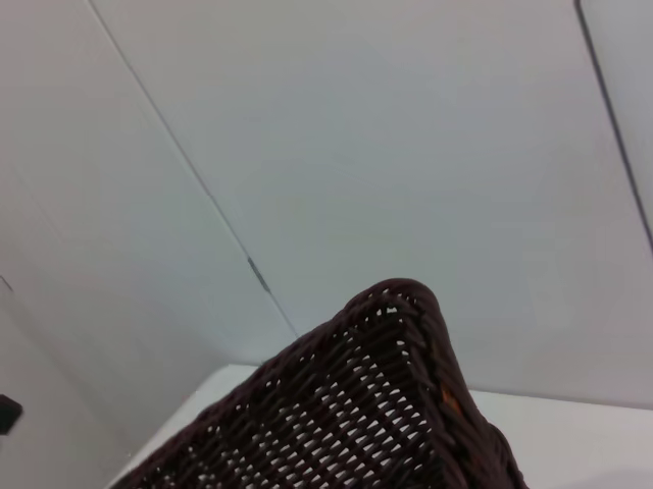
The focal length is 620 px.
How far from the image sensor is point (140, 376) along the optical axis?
3.501 feet

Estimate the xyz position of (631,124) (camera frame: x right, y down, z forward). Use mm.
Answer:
(168, -69, 352)

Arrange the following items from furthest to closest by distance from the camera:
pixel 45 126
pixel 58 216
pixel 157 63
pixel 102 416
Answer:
1. pixel 102 416
2. pixel 58 216
3. pixel 45 126
4. pixel 157 63

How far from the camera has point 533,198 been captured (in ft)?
1.370

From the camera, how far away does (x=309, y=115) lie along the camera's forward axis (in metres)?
0.486

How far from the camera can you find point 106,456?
57.55 inches

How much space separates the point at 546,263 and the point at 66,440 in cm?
129.3

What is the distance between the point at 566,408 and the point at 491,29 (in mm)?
313

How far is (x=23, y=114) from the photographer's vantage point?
72.5 centimetres

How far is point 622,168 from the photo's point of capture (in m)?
0.371

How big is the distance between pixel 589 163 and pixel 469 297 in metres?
0.164

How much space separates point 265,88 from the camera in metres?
0.493

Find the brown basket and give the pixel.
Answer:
(388, 408)

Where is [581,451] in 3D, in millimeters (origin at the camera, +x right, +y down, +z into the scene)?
(185, 155, 467)

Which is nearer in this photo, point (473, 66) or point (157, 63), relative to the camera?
point (473, 66)

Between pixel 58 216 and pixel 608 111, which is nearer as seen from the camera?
pixel 608 111

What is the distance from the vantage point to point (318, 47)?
44.1 centimetres

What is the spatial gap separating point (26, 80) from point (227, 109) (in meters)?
0.287
